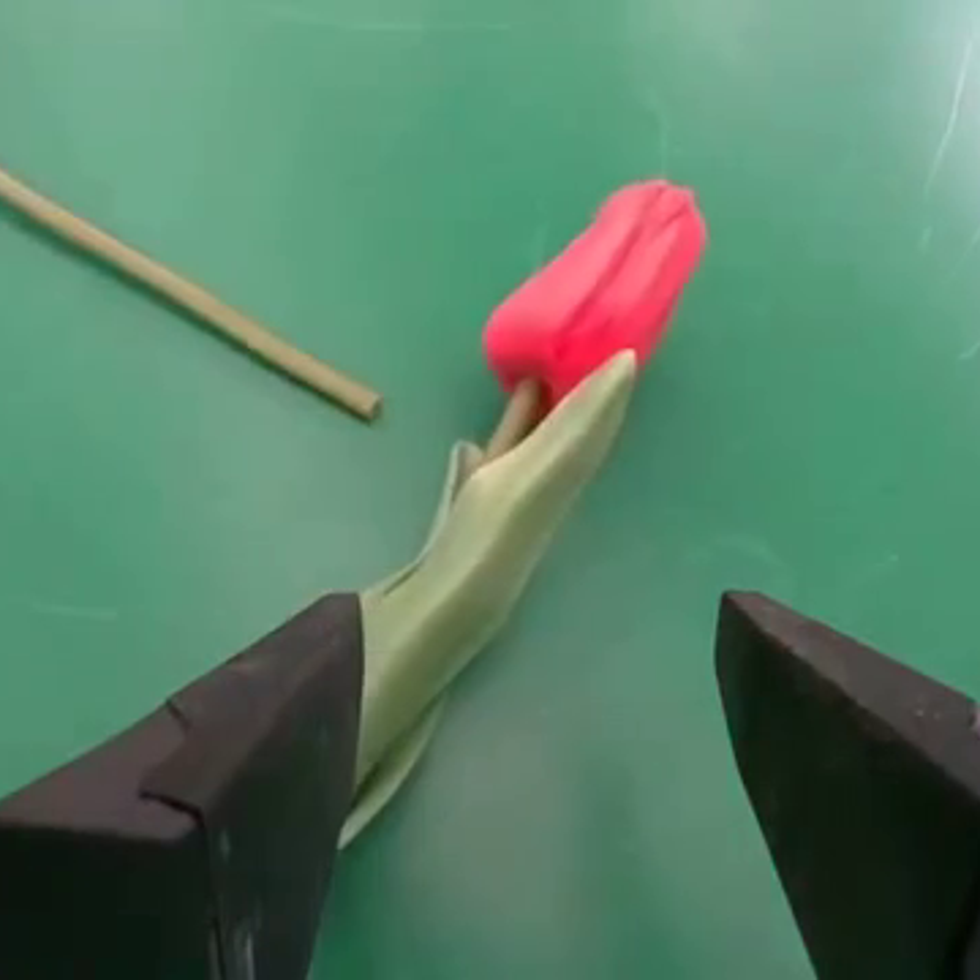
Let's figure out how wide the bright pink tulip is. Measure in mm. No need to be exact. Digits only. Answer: 23
